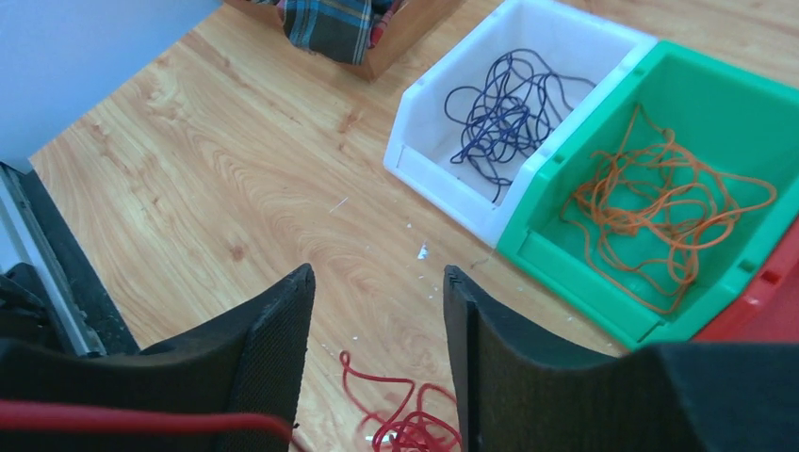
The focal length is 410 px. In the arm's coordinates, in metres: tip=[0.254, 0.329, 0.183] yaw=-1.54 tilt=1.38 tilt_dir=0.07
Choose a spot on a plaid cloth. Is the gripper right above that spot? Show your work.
Plaid cloth: at (328, 25)
Going straight down, the gripper lands at: (435, 362)
Error right in the picture ≈ -0.074 m
Error up in the picture ≈ 0.275 m
Picture right, in the arm's axes = (cos(yaw), sin(yaw)) = (cos(-1.54), sin(-1.54)) = (0.031, -1.000)
Picture up, in the arm's axes = (-sin(yaw), cos(yaw)) = (1.000, 0.031)
Move = error right × picture right + error up × picture up = -0.074 × (0.031, -1.000) + 0.275 × (1.000, 0.031) = (0.273, 0.083) m
Goal = tip + move = (0.254, 0.329) + (0.273, 0.083) = (0.527, 0.412) m
Length of the move = √(0.273² + 0.083²) = 0.285 m
Lined up (within 0.02 m)? 0.285 ≥ 0.02, so no
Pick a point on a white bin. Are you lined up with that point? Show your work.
White bin: at (592, 49)
Going straight down, the gripper lands at: (435, 362)
Error right in the picture ≈ 0.141 m
Error up in the picture ≈ 0.218 m
Picture right, in the arm's axes = (cos(yaw), sin(yaw)) = (cos(-1.54), sin(-1.54)) = (0.031, -1.000)
Picture up, in the arm's axes = (-sin(yaw), cos(yaw)) = (1.000, 0.031)
Move = error right × picture right + error up × picture up = 0.141 × (0.031, -1.000) + 0.218 × (1.000, 0.031) = (0.222, -0.134) m
Goal = tip + move = (0.254, 0.329) + (0.222, -0.134) = (0.476, 0.195) m
Length of the move = √(0.222² + (-0.134)²) = 0.259 m
Lined up (within 0.02 m)? 0.259 ≥ 0.02, so no
